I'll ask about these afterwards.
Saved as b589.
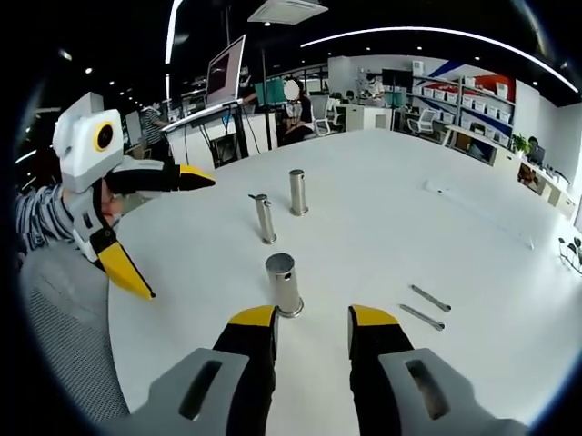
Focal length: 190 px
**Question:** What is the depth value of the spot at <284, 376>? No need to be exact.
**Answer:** 11 cm

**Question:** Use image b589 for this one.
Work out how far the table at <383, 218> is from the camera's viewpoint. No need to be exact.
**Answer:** 26 cm

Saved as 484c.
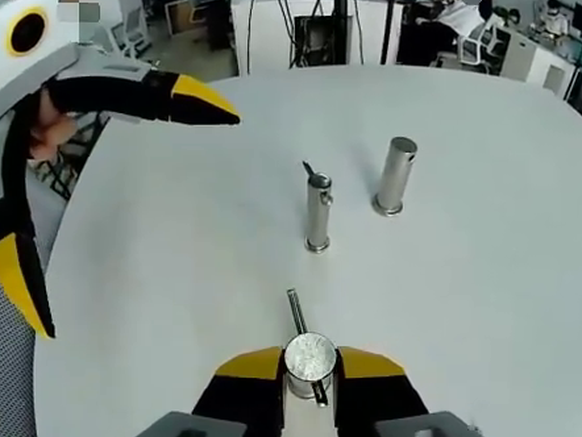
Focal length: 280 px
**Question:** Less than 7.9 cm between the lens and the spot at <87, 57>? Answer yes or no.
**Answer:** No

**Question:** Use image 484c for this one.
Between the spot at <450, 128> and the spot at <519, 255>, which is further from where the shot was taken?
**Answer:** The spot at <450, 128>

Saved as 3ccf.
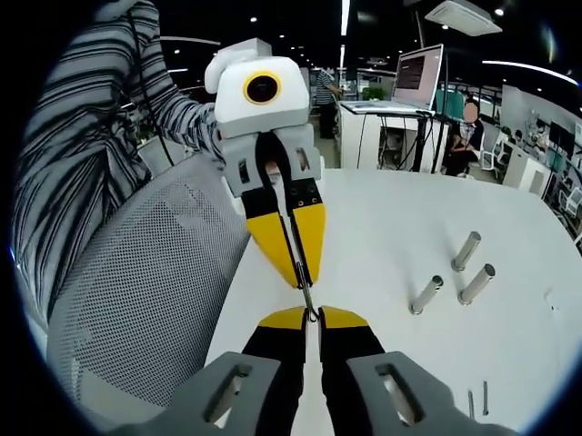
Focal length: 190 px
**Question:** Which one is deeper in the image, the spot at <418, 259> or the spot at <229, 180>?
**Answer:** The spot at <418, 259>

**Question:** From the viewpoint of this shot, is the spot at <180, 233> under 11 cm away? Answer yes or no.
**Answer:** No

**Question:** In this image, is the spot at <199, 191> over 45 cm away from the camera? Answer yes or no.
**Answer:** No

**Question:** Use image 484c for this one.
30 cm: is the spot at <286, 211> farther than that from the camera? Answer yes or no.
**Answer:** No

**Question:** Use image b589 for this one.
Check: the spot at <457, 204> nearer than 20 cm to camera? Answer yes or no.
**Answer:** No

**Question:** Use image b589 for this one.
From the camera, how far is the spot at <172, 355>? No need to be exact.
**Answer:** 11 cm

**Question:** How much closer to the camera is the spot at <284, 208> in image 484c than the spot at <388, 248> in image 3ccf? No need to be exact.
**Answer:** 4 cm

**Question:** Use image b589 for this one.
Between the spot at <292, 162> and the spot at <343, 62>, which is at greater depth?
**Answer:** The spot at <343, 62>

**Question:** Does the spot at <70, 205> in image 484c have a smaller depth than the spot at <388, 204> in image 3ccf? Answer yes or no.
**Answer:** Yes

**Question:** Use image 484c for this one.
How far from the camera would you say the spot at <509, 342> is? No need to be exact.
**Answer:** 14 cm

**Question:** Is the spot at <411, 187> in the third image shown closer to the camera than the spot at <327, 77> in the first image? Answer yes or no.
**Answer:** Yes

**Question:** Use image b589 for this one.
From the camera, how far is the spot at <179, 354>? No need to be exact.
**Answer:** 12 cm

